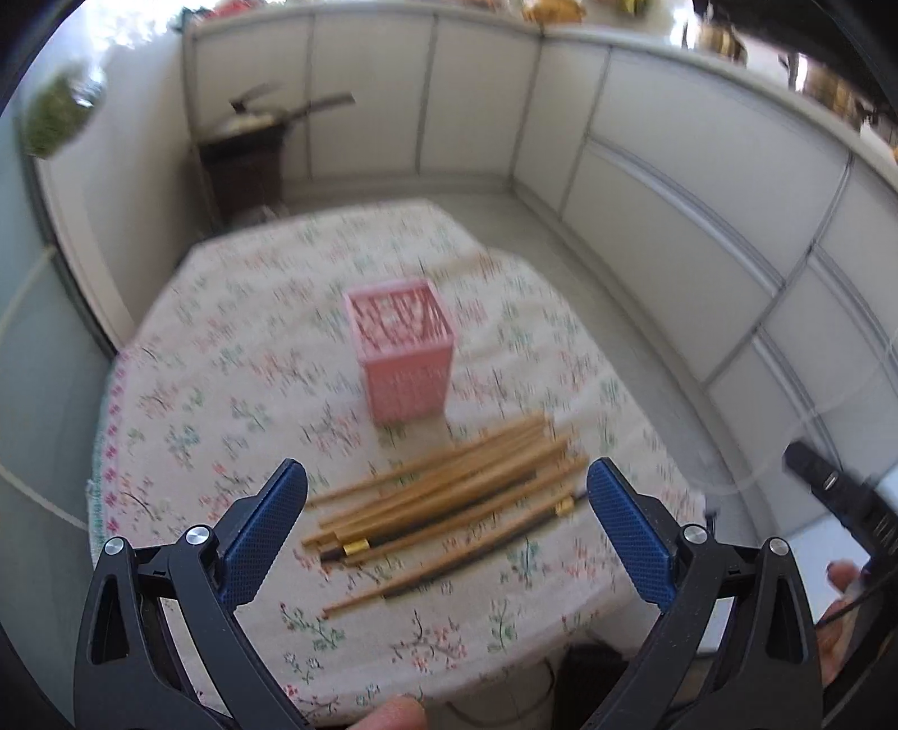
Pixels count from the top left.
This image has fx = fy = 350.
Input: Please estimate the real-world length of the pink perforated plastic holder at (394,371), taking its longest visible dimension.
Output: approximately 12.2 cm
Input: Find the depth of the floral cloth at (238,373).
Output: approximately 31.7 cm
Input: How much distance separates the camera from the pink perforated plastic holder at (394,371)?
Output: approximately 25.3 cm
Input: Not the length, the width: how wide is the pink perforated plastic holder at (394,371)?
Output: approximately 7.1 cm
